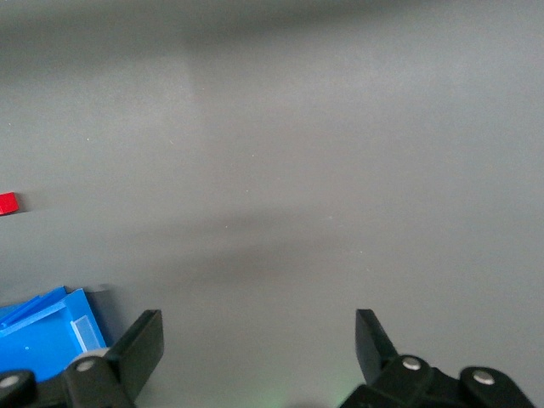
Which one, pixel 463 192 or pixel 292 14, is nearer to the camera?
pixel 292 14

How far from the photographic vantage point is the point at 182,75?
54.6cm

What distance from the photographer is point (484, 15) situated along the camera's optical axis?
1.603 ft

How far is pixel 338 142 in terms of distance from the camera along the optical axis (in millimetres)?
553

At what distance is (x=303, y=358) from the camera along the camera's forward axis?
2.201 feet

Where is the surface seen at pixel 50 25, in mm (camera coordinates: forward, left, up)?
(542, 372, 300)

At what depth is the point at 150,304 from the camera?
668 mm

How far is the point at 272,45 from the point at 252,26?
4.3 cm

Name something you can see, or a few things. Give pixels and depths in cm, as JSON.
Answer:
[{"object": "red cube", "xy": [7, 203], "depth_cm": 61.6}]

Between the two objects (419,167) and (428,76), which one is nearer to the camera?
(428,76)

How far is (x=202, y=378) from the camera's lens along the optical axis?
2.316ft

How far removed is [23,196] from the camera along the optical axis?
62.8 cm

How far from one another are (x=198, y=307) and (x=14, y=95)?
1.679ft

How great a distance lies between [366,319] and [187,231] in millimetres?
523

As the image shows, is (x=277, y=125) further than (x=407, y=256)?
No

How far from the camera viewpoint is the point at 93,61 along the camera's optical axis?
21.71 inches

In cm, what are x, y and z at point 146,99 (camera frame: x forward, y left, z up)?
(56.0, 21.8, 18.2)
